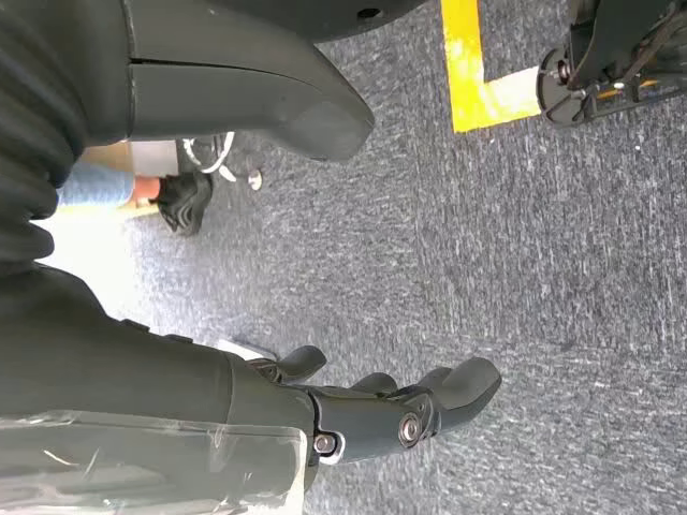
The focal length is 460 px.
What's the length of the vector from point x=392, y=489 to point x=557, y=342 in metres? Roughly is fine.
0.53
What's the length of the vector from point x=605, y=457 to point x=335, y=304 in metres? Roughly is fine.
0.59
What's the length of the vector from point x=392, y=335 to point x=663, y=184 in metres? Roughly is fine.
0.53
what depth is point x=335, y=304 at
Measure in metres. Roughly is fine.
1.02
